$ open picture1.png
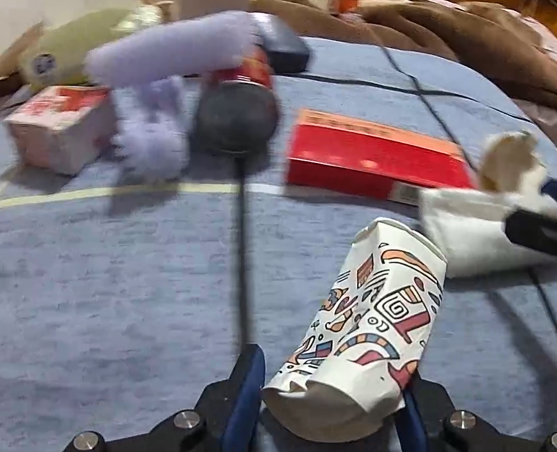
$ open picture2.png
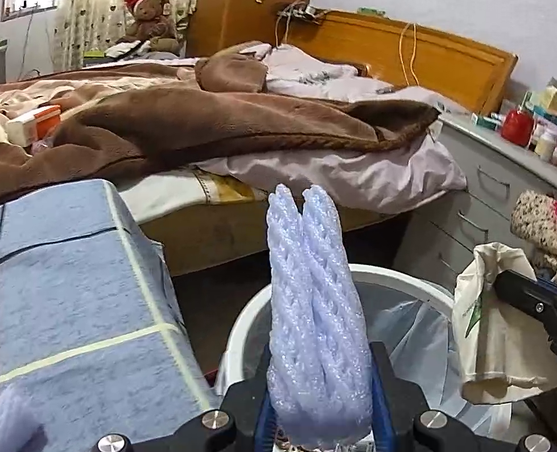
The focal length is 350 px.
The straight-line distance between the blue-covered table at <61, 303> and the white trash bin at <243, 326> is 7 in.
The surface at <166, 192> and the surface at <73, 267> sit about 14 in from each other.
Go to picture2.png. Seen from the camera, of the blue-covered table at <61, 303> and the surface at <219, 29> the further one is the surface at <219, 29>.
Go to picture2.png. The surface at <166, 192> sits 26 in from the camera.
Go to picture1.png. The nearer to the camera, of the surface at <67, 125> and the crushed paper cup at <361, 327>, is the crushed paper cup at <361, 327>.
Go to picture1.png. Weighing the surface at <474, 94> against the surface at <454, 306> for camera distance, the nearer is the surface at <454, 306>.
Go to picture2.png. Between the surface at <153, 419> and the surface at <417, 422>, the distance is 7 in.
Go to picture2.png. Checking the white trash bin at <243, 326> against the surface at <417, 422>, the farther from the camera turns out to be the white trash bin at <243, 326>.
